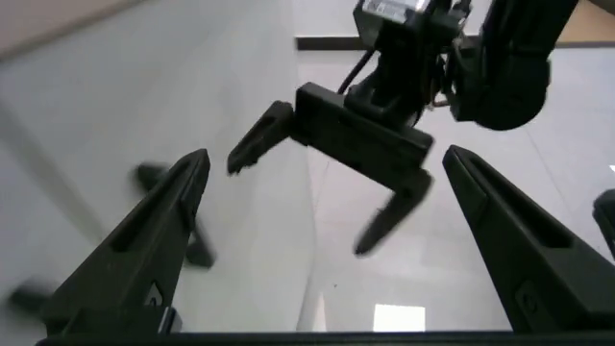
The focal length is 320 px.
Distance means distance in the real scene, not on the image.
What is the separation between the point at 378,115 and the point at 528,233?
0.15 meters

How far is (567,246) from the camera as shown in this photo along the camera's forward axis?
8.0 centimetres

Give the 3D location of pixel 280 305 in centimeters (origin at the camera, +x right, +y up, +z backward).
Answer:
(-5.2, -24.4, -61.2)

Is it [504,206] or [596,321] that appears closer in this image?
[596,321]

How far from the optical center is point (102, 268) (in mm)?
75

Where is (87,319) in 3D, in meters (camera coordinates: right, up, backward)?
(-0.045, -0.029, -0.065)

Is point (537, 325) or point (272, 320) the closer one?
point (537, 325)

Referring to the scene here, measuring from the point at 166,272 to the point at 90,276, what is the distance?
20 mm

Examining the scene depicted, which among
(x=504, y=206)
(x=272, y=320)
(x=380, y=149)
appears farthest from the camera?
(x=272, y=320)

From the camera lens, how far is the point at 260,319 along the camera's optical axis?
0.52 meters

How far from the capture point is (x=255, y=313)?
1.604ft

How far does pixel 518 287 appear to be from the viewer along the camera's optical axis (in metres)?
0.09

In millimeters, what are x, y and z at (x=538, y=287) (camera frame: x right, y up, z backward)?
(57, -27, -78)

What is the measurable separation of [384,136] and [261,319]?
0.42 metres

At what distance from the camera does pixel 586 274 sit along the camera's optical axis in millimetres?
72

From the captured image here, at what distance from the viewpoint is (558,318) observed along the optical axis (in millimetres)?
72

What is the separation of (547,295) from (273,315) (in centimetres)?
56.3

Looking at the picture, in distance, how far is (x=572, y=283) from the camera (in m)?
0.07

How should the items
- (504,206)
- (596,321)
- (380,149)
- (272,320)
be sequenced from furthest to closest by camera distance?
(272,320)
(380,149)
(504,206)
(596,321)

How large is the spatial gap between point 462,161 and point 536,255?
1.84 inches

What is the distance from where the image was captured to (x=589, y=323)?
0.07 metres

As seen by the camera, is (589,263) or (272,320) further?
(272,320)

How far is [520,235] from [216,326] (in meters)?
0.37
